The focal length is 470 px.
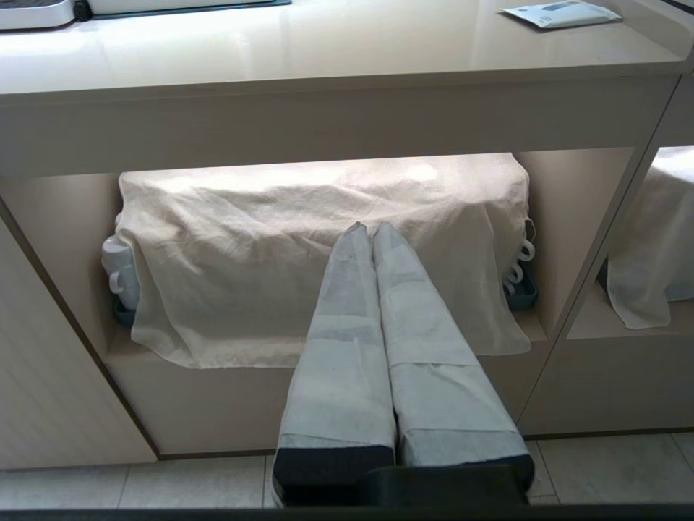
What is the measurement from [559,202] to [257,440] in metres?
0.799

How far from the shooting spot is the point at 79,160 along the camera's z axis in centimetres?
54.8

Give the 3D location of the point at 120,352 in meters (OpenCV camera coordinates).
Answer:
(-0.418, 0.168, 0.841)

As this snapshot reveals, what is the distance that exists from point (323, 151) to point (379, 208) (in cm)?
29.1

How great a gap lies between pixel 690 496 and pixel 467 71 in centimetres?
109.8

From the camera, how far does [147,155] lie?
1.798 ft

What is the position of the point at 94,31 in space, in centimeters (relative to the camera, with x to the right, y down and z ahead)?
(-35.5, -32.1, 64.0)

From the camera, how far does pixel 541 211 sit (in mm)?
850

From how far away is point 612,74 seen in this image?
51.7 cm

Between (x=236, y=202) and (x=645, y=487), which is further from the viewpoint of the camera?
(x=645, y=487)

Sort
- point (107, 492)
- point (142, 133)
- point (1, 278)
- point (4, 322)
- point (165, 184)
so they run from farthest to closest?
point (107, 492), point (165, 184), point (4, 322), point (1, 278), point (142, 133)

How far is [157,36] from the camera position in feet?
2.020

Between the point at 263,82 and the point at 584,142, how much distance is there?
0.393m

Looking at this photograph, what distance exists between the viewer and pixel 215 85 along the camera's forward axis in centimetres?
49.3

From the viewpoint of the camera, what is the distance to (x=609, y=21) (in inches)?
23.90

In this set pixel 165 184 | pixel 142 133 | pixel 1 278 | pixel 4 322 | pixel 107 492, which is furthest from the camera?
pixel 107 492

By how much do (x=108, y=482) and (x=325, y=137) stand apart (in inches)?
39.34

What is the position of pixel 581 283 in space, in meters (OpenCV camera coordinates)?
(0.379, 0.036, 0.763)

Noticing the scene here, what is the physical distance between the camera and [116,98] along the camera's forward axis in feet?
1.625

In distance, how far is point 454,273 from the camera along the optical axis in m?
0.820

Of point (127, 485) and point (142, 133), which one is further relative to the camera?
point (127, 485)

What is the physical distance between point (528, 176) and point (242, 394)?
679mm

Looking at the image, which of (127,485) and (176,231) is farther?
(127,485)
